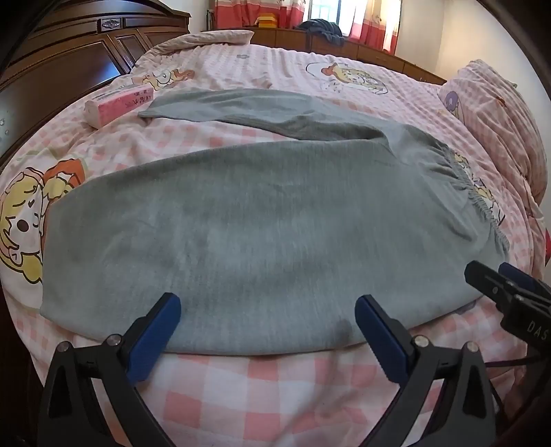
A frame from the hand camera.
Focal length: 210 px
Looking through the camera, the point at (355, 79) is about 584mm away.
In camera coordinates, the point at (292, 58) has a depth of 651mm.
Of the point at (351, 373) and the point at (404, 85), the one with the larger depth is the point at (404, 85).
The range from the camera to the point at (368, 188) is 187mm.
The point at (304, 173) sits 188mm from the camera.
The z-distance from the camera to the point at (304, 82) is 506mm.
